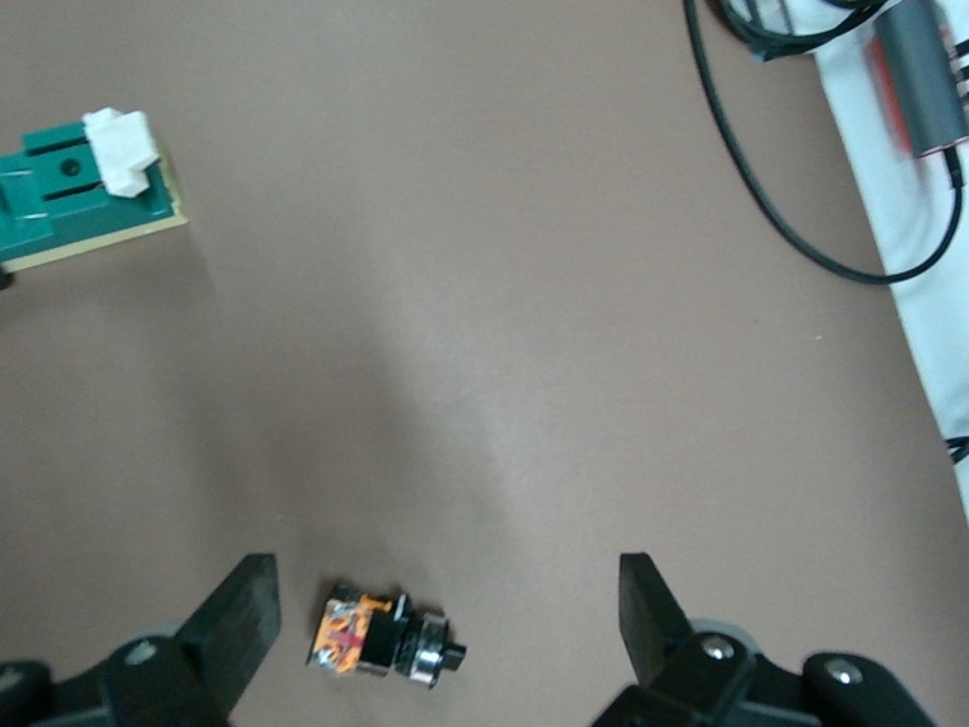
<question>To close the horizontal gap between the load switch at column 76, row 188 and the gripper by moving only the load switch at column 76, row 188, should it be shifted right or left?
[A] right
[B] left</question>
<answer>A</answer>
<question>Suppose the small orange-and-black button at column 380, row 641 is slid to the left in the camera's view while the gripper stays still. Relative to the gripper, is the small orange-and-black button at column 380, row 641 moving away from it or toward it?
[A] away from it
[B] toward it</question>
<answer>A</answer>
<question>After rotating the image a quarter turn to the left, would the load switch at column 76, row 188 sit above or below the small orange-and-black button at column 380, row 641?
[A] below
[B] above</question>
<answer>A</answer>
